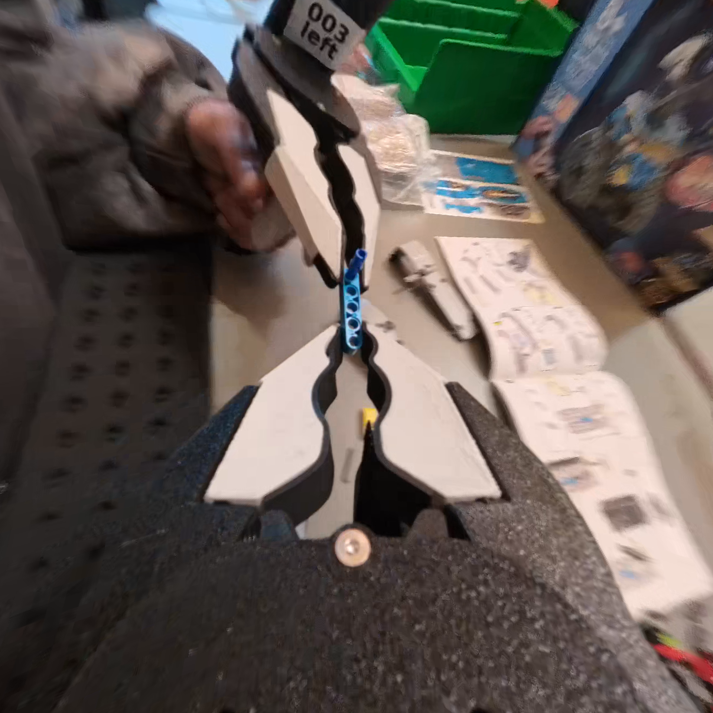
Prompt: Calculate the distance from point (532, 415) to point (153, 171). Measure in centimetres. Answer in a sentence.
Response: The Euclidean distance from point (532, 415) to point (153, 171) measures 34.3 centimetres.

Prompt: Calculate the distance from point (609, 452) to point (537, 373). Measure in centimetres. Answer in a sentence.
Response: The Euclidean distance from point (609, 452) to point (537, 373) measures 8.6 centimetres.

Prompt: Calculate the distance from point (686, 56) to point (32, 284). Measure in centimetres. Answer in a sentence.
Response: The Euclidean distance from point (686, 56) to point (32, 284) measures 55.7 centimetres.

